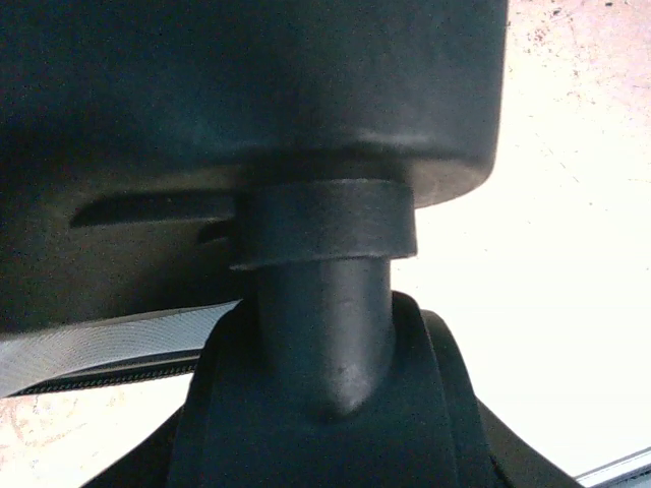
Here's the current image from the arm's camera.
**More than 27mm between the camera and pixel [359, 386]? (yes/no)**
yes

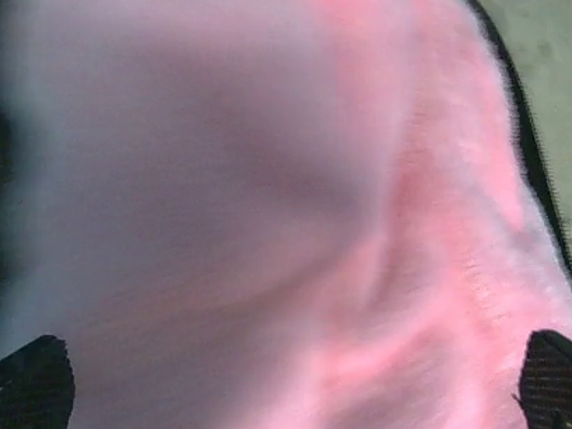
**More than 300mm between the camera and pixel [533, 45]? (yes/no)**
yes

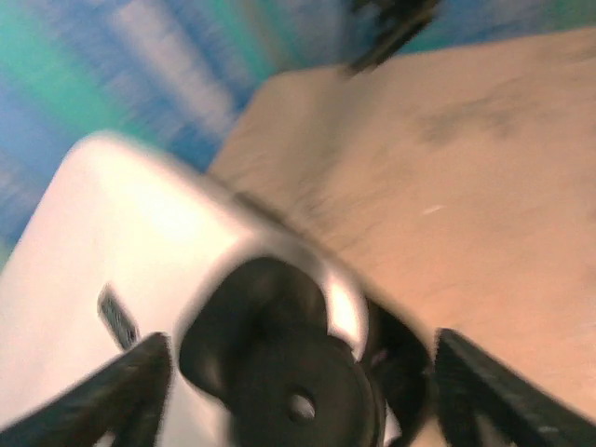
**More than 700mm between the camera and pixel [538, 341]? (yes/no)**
no

